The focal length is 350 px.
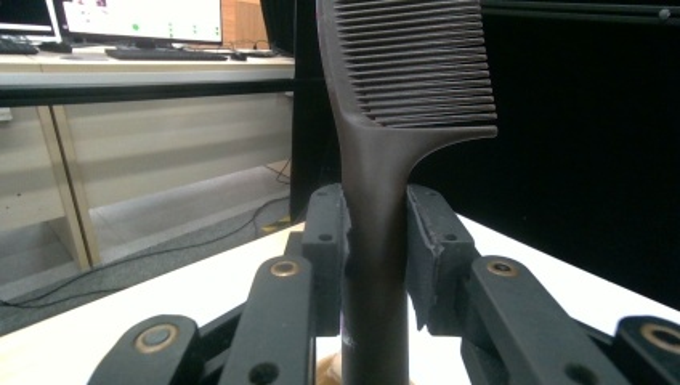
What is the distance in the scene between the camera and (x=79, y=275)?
125.9 cm

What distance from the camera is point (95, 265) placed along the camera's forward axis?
1.284m

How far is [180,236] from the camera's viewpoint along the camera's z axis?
1.547 m

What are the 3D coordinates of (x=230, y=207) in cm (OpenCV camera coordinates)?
(-55.5, 8.1, 177.5)

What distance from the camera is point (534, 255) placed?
0.454 m

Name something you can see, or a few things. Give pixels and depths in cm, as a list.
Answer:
- handle (374, 265): 8.8 cm
- teeth (417, 64): 9.1 cm

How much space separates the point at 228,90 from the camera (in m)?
0.999

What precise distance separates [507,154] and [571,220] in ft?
0.747

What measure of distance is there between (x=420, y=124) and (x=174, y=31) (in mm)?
1619

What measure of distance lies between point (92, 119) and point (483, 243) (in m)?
1.218

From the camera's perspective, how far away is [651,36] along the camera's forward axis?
703 millimetres

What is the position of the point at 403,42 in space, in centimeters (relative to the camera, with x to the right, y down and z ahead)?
(1.7, -3.9, 9.1)

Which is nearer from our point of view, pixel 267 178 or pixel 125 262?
pixel 125 262

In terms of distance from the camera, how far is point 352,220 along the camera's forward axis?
0.296 ft

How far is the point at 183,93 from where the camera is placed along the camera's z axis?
0.911 meters

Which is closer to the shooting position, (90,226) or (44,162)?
(44,162)

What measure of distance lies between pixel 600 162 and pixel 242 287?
845 mm

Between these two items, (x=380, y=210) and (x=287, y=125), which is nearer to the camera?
(x=380, y=210)
